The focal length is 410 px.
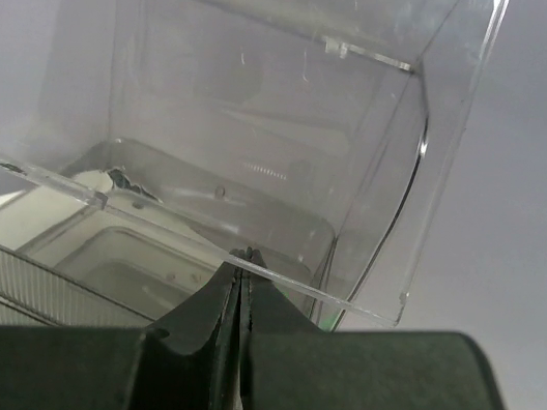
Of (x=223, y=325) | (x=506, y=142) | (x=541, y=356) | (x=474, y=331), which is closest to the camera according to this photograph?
(x=223, y=325)

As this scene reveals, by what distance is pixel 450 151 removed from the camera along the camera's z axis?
1.103 feet

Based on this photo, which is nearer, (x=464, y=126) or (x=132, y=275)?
(x=464, y=126)

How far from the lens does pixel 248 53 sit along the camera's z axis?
322 mm

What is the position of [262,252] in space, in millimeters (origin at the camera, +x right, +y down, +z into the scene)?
(-11, 48, 415)

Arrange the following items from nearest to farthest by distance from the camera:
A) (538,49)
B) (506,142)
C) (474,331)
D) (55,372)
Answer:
(55,372) < (538,49) < (506,142) < (474,331)

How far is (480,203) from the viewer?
336 mm

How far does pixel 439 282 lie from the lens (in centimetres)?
37.8

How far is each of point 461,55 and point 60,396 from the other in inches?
13.63

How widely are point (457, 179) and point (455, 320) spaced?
0.443 feet

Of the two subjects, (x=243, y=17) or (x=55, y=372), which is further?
(x=243, y=17)

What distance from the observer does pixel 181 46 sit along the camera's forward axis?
1.086 ft

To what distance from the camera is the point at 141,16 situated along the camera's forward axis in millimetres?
325

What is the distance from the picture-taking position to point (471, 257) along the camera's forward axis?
35.3cm

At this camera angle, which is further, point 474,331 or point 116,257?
point 116,257

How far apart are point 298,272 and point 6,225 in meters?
0.256

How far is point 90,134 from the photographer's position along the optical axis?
0.379m

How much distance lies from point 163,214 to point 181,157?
7.3 cm

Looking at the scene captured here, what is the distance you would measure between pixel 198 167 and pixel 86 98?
118 mm

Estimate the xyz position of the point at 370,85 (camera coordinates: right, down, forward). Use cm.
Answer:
(7.3, -9.1, 31.2)

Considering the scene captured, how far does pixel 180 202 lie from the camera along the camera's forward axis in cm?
42.1

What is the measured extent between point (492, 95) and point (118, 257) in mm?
385

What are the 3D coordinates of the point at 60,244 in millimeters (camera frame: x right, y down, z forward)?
(-195, 37, 363)
